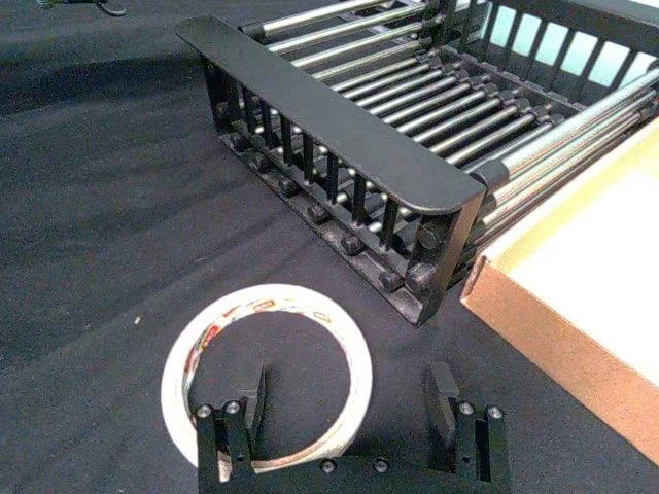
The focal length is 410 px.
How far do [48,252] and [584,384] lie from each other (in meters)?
0.29

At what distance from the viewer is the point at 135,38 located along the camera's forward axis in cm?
45.2

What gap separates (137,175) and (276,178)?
102 mm

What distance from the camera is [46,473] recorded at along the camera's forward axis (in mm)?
160

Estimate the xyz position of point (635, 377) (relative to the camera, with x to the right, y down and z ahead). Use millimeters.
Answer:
(115, 47, 152)

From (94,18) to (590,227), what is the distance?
58.6cm

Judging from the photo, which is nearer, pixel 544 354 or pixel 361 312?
pixel 544 354

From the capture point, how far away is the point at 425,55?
38.8 cm

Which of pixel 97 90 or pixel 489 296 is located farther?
pixel 97 90

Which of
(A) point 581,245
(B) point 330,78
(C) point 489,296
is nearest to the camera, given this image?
(C) point 489,296

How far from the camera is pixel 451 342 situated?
202 millimetres

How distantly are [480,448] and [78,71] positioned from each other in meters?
0.47

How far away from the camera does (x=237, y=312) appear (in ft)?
0.68

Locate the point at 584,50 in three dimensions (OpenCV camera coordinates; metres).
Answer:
(0.241, -0.194, 0.384)

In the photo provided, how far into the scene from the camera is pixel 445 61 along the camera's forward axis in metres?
0.39

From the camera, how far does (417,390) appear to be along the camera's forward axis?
0.19 metres

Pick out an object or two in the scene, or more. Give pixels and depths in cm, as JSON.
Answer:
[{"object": "white tape", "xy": [182, 362], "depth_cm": 18.3}, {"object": "brown box", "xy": [556, 330], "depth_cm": 17.2}, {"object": "black box", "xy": [340, 129], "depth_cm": 16.8}]

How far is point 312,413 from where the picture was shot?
179 mm
